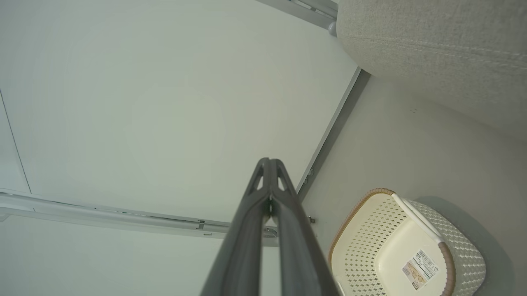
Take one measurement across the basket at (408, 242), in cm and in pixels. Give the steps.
Actual size ≈ 27.5 cm
Opposite edges: (332, 242), (470, 242)
Size in pixels = 470 - 332 = 138 px
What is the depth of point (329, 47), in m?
0.67
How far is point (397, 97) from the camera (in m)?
0.62
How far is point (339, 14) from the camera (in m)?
0.39
